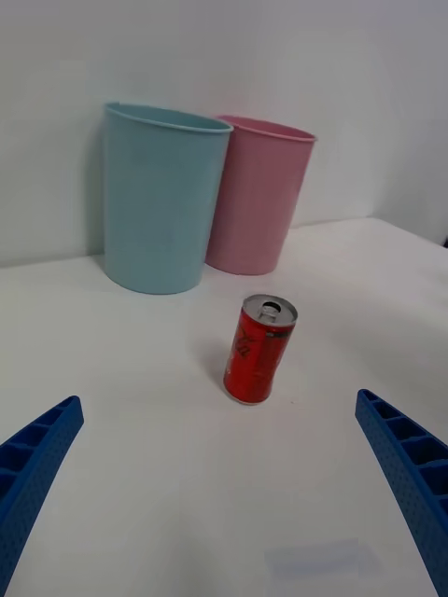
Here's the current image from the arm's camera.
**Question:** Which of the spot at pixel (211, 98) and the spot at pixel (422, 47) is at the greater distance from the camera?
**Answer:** spot at pixel (422, 47)

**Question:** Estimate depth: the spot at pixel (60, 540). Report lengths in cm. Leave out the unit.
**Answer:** 23.8

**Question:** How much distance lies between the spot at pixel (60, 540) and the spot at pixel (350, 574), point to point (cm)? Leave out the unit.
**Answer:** 19.4

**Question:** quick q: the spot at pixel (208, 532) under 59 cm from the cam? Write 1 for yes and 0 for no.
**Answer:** 1

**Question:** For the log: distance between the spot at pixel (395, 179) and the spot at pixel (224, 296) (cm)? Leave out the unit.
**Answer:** 73.5

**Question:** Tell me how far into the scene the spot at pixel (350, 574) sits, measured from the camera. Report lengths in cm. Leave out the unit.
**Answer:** 24.3

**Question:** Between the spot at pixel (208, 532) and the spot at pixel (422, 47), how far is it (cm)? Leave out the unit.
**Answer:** 99.0

